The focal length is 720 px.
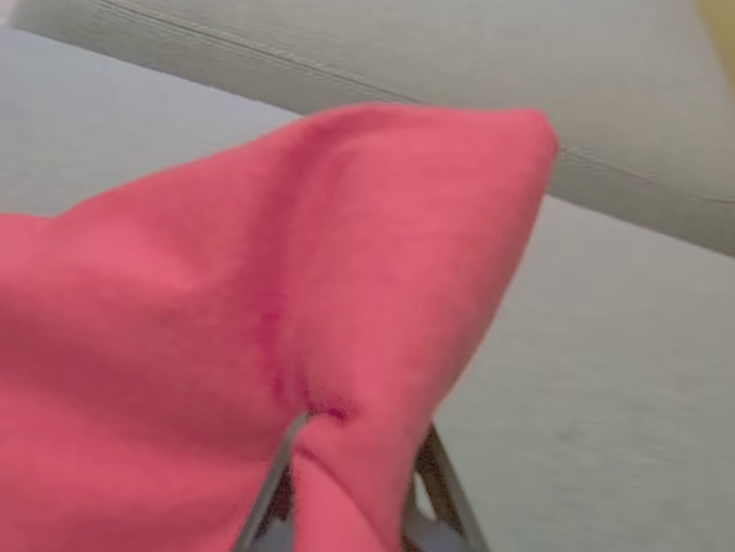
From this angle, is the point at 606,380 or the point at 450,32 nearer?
the point at 606,380

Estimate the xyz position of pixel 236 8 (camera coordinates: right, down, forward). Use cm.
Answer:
(-8.5, -17.2, 49.1)

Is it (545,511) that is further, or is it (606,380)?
(606,380)

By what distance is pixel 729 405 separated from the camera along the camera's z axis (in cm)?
25.3

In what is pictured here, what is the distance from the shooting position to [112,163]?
0.26m

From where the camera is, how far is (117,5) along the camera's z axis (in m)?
0.48

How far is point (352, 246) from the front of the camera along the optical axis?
102 mm

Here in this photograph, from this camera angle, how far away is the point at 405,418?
0.278 feet

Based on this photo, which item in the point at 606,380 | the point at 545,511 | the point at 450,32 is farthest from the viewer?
the point at 450,32

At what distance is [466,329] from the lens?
96 millimetres

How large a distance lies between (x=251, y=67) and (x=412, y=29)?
113mm

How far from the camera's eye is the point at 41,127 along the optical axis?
0.27m

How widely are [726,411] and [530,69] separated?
32.0 centimetres

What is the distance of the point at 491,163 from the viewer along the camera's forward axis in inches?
4.35

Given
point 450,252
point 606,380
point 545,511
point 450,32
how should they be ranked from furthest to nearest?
1. point 450,32
2. point 606,380
3. point 545,511
4. point 450,252

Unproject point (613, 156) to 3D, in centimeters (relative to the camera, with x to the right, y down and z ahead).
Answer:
(16.2, -7.7, 49.1)

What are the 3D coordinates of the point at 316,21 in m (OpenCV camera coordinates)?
(-0.034, -0.165, 0.496)

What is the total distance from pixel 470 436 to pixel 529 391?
0.107 feet

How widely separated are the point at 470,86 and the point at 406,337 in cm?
42.5

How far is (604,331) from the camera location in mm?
267

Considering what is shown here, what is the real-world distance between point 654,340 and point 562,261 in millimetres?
49
